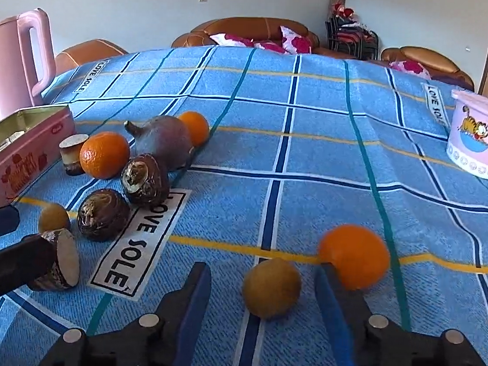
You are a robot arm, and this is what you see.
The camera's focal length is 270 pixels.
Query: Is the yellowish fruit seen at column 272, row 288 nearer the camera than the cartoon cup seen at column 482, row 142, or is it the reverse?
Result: It's the yellowish fruit.
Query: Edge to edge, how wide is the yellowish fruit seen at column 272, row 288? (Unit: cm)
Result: I'd estimate 2.8cm.
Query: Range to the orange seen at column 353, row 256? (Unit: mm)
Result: About 122mm.
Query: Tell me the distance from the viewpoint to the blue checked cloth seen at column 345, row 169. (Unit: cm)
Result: It's roughly 22.1cm from the lens.
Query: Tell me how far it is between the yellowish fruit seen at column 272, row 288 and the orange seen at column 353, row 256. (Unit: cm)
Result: About 4.2cm, straight-line.
